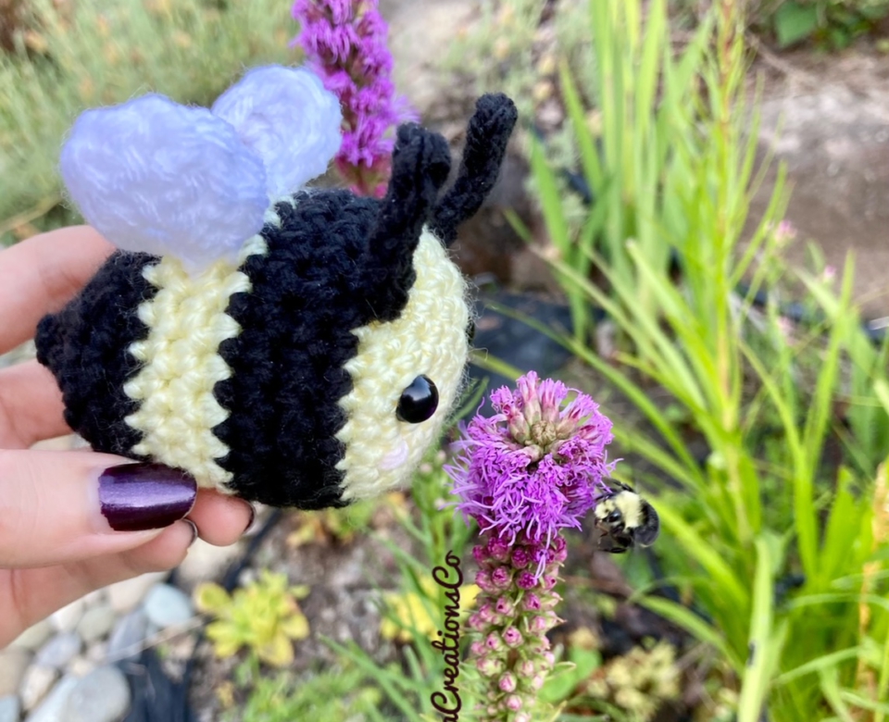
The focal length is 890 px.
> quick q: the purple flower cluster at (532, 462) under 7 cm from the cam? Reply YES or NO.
NO
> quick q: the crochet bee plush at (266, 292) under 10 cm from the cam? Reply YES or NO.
NO
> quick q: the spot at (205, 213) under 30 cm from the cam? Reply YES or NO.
YES
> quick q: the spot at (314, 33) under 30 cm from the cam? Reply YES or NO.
YES
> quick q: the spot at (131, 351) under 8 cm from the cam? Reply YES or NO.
NO
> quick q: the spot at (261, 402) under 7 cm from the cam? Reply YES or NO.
NO
